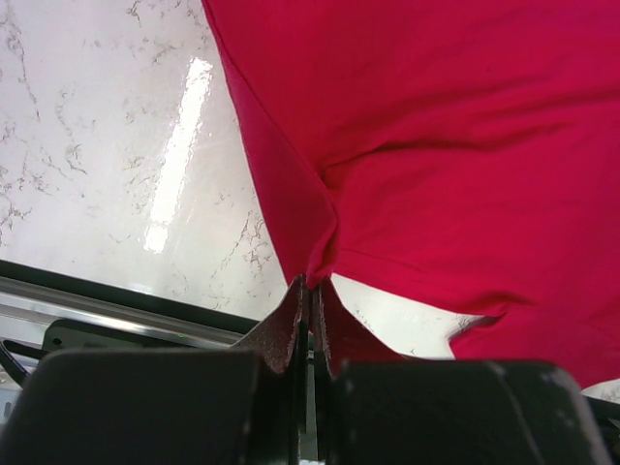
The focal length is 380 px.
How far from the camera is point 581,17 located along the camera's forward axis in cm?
27.8

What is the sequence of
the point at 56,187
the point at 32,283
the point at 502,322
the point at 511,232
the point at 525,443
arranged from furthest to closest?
the point at 502,322 > the point at 511,232 > the point at 32,283 > the point at 56,187 > the point at 525,443

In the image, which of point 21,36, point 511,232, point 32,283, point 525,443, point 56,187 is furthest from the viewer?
point 511,232

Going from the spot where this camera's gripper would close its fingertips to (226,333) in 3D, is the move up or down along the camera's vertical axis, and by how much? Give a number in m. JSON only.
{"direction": "down", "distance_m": 0.069}

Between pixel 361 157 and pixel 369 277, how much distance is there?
0.346 ft

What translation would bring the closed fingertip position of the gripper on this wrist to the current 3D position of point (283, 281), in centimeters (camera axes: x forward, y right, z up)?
(17.2, -2.6, -2.1)

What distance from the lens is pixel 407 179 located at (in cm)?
30.0

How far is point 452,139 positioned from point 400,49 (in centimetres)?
8.0

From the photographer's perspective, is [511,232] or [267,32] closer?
[267,32]

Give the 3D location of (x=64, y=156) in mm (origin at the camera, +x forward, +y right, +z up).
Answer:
(260, -174, 54)

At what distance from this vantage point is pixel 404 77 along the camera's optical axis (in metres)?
0.270

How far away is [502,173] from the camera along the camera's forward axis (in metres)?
0.312

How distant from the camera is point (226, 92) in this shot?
26.1 centimetres

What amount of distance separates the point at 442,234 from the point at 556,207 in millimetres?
107

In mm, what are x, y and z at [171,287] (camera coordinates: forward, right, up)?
(307, -117, -43)

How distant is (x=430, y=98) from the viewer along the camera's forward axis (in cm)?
28.0

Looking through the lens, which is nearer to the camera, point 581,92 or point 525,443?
point 525,443

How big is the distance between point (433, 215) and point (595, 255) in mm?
178

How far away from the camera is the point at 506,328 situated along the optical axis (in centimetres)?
37.1

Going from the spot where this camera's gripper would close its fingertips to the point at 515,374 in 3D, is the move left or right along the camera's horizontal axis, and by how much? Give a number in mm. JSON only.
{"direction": "right", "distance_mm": 19}

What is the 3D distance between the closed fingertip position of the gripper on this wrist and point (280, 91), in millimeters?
161

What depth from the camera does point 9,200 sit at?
26.4 centimetres

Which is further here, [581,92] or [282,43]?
[581,92]

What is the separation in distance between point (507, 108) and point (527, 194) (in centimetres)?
7.7

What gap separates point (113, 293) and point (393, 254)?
0.762 feet

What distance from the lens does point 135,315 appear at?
314 millimetres

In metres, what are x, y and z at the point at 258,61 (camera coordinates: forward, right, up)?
(0.248, -0.038, 0.114)
